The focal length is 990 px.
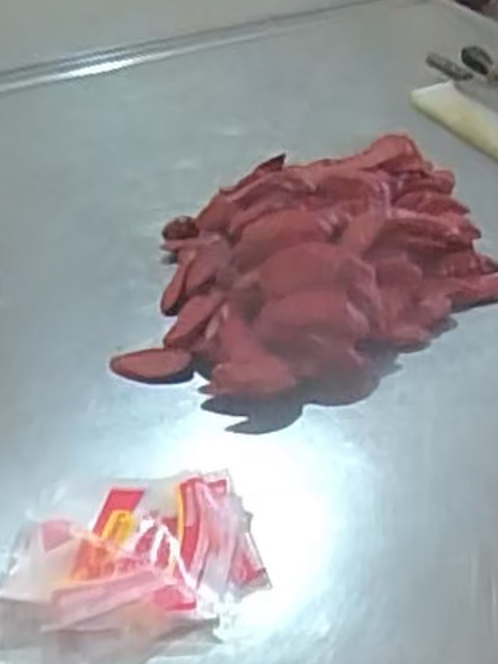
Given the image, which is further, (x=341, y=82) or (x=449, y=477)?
(x=341, y=82)

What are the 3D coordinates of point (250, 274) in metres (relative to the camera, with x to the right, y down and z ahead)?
(0.002, -0.063, 1.088)

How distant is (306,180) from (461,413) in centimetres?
37.2

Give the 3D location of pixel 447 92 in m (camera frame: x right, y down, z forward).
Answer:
(0.312, -0.377, 1.551)

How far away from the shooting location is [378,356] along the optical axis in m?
1.026

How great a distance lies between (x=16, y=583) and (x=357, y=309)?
17.57 inches

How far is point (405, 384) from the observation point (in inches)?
39.47

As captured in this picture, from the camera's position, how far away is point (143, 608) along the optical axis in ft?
2.535

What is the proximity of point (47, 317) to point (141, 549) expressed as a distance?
1.437 feet

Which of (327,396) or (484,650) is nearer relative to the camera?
(484,650)

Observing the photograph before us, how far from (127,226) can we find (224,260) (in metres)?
0.289

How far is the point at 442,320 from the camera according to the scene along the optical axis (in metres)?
1.076

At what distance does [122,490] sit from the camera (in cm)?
92.3

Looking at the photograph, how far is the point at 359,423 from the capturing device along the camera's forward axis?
37.89 inches

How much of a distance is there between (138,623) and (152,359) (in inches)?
14.02

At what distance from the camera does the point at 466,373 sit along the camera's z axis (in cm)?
100.1

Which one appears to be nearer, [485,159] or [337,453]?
[337,453]

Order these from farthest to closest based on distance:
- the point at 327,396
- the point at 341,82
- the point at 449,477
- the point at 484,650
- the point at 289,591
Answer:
the point at 341,82 > the point at 327,396 > the point at 449,477 > the point at 289,591 > the point at 484,650

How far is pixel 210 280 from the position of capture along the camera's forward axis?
113.2 centimetres

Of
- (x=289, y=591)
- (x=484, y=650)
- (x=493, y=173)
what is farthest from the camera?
(x=493, y=173)

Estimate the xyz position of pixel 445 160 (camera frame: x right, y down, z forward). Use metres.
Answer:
(0.290, -0.252, 1.453)

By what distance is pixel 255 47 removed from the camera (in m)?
2.018

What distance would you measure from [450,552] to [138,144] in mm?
997
